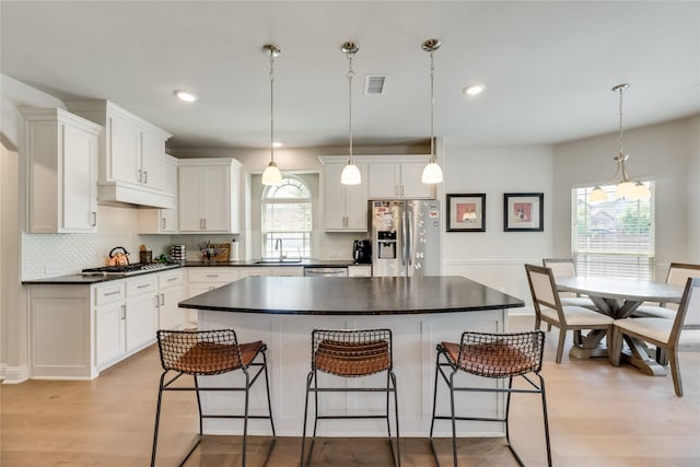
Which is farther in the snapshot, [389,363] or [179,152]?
[179,152]

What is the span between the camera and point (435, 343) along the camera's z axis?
198 centimetres

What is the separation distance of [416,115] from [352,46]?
1528mm

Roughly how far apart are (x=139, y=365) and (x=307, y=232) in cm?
276

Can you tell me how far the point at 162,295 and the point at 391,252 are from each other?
2.91m

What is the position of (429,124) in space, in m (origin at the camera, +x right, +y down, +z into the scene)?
(1.00, -1.38, 3.85)

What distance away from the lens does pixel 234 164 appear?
4555 mm

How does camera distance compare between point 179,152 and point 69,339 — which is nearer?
point 69,339

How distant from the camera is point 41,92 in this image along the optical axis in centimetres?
289

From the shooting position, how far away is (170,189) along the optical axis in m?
4.30

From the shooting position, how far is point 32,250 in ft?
9.28

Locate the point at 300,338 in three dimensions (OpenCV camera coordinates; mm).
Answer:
(-324, 683, 1982)

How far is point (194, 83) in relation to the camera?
109 inches

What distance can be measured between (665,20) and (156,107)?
435 centimetres

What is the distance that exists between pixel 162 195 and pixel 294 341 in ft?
10.3

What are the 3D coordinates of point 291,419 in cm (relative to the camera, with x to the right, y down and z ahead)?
(-39, 123, 201)

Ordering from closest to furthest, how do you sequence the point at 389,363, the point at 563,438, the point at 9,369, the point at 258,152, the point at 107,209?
the point at 389,363
the point at 563,438
the point at 9,369
the point at 107,209
the point at 258,152

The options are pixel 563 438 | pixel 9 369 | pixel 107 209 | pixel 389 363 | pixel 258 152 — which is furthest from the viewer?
pixel 258 152

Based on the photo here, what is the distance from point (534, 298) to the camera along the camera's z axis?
3.63 m

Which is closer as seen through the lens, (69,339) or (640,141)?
(69,339)

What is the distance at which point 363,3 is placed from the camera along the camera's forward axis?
1.83m

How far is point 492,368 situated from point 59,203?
375cm

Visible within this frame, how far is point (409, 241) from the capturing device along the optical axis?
403 cm
